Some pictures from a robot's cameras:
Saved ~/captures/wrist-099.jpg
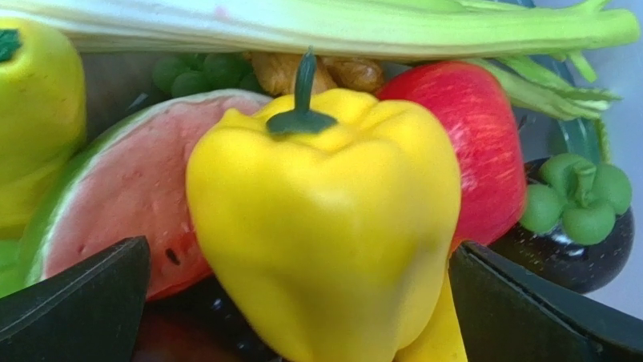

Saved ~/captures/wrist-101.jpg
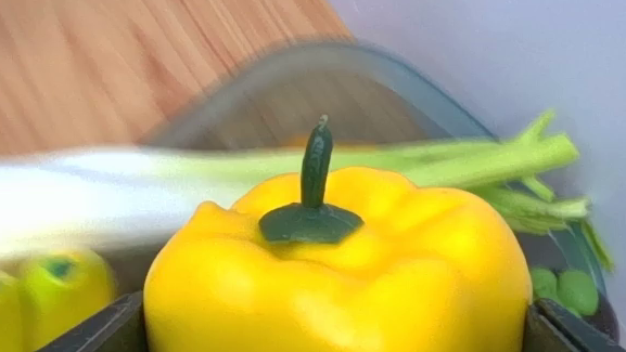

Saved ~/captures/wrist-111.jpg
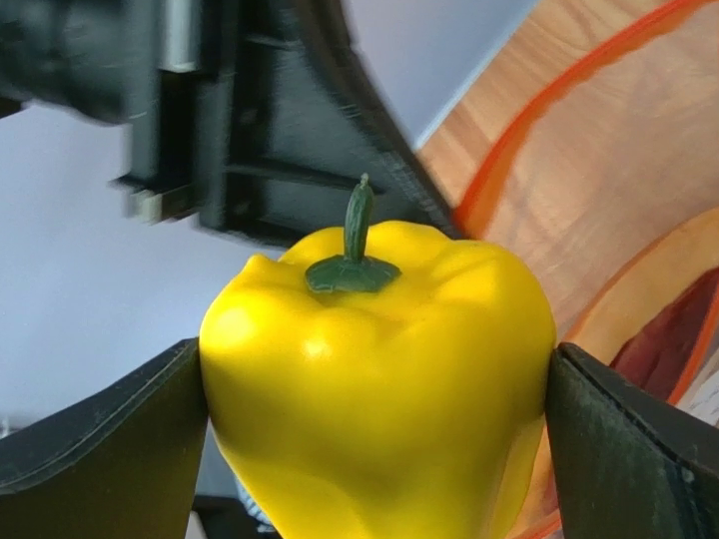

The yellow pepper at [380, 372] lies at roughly 11.8 cm from the camera.
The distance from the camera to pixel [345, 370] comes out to 12.0 cm.
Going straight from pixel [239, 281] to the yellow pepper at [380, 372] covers 3.9 cm.
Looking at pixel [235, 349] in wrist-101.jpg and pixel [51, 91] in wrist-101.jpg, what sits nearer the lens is pixel [235, 349] in wrist-101.jpg.
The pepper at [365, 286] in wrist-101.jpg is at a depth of 11.7 cm.
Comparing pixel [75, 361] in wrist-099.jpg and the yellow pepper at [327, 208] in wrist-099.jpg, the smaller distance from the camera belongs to pixel [75, 361] in wrist-099.jpg.
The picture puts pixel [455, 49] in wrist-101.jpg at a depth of 42.0 cm.
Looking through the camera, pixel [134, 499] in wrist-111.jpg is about 10.3 cm away.
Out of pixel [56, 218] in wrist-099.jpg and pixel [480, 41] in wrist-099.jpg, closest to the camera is pixel [56, 218] in wrist-099.jpg.
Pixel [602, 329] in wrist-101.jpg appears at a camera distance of 32.0 cm.
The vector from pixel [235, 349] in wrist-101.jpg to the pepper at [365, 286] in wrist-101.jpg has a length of 2.5 cm.
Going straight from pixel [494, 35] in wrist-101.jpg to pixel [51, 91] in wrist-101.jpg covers 25.9 cm.
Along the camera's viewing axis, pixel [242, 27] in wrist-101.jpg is 47.9 cm out.
